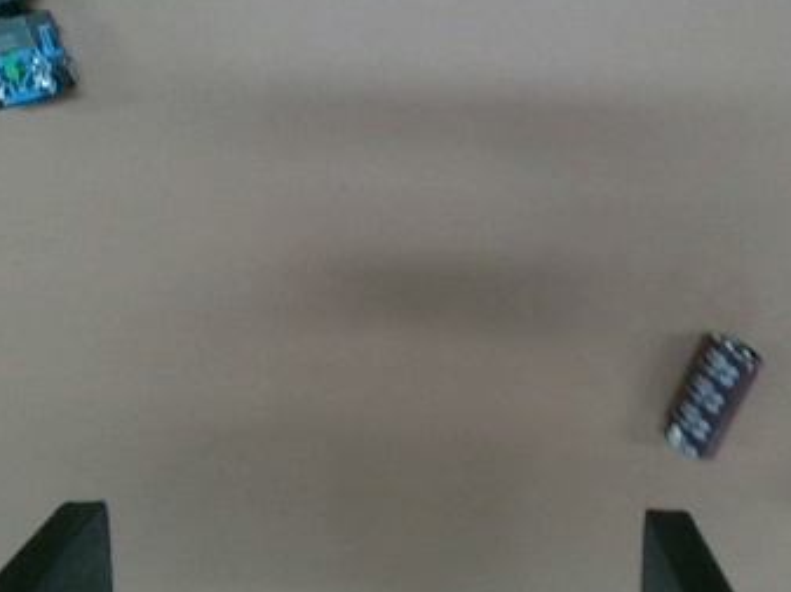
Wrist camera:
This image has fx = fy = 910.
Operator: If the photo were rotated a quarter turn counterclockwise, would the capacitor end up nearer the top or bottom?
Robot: top
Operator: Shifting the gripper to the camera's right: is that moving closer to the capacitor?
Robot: yes
